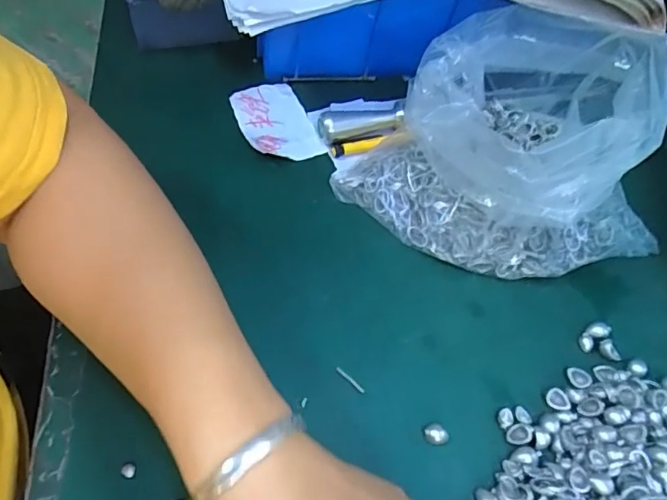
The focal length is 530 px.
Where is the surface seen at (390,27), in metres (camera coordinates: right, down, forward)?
(0.040, -0.163, 0.390)

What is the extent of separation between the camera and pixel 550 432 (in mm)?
298

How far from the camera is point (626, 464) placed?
285mm

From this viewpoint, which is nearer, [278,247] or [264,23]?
[264,23]

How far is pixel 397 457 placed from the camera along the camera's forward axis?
0.925 feet

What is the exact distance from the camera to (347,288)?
330mm

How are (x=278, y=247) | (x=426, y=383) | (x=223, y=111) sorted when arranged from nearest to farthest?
(x=426, y=383) < (x=278, y=247) < (x=223, y=111)

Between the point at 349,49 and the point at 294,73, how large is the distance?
4.5 cm

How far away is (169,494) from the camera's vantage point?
0.250 meters

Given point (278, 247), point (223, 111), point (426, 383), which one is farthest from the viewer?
point (223, 111)

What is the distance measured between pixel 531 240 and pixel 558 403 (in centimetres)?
9.4

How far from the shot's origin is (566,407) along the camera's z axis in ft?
1.003

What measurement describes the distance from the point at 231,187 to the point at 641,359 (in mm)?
270

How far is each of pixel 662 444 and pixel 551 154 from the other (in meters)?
0.156

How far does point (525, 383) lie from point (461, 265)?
76 mm

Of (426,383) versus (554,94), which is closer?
(426,383)

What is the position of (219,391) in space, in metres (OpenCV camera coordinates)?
(-0.045, 0.054, 0.203)

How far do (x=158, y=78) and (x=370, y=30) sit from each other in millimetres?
168

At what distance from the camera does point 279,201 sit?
1.191 feet

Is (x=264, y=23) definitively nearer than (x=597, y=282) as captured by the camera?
Yes

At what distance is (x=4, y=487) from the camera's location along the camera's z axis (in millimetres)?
257

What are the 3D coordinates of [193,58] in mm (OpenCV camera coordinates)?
(-117, -159, 422)

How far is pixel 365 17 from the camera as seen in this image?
0.379 metres
